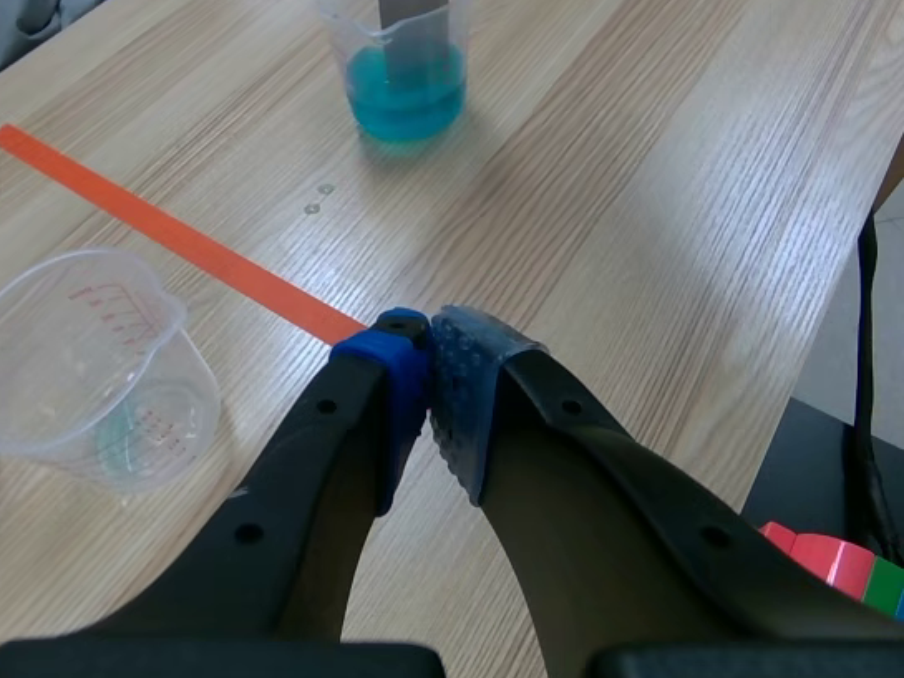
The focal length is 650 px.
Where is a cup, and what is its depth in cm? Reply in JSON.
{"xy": [403, 68], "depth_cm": 37.3}
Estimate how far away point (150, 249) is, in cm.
39.9
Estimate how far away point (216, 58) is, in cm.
50.3
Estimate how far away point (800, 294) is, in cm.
33.3
